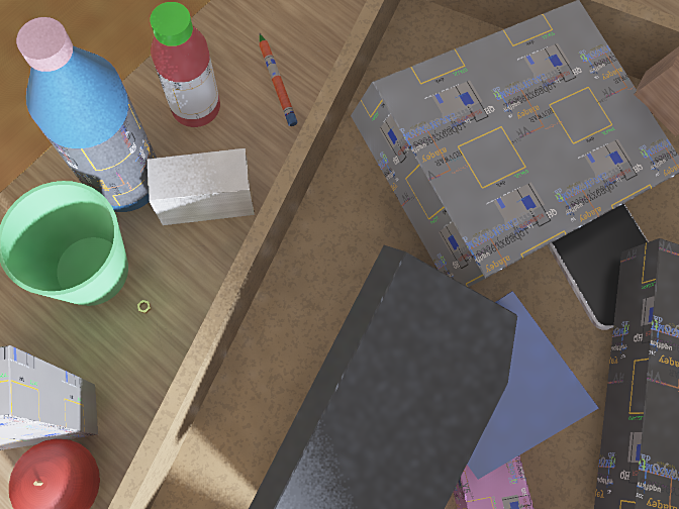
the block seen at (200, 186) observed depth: 55.5 cm.
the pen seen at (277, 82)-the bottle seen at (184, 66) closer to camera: The bottle.
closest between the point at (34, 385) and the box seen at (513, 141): The point at (34, 385).
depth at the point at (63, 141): 47.9 cm.
